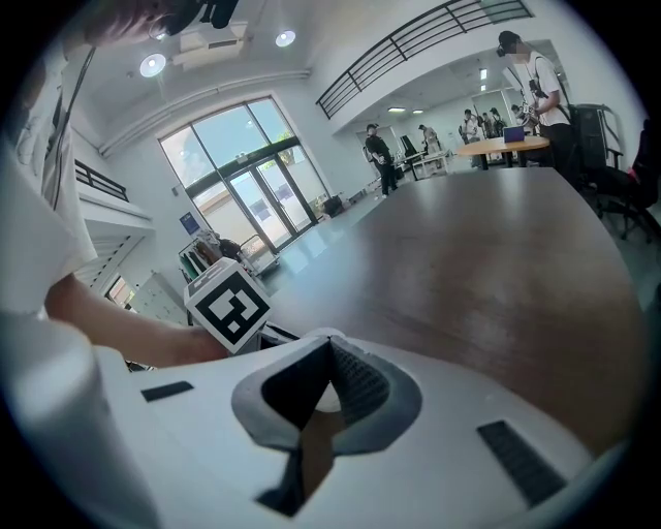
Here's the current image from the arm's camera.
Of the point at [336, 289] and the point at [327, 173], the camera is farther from the point at [327, 173].
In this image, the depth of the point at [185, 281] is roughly 2.89 m.
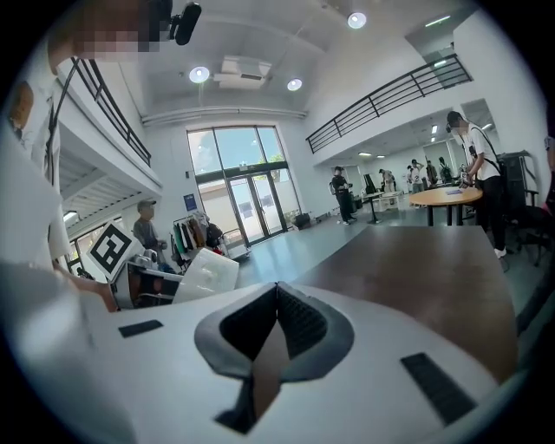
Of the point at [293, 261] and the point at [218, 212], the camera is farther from the point at [218, 212].
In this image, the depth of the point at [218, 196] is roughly 4.17 m.
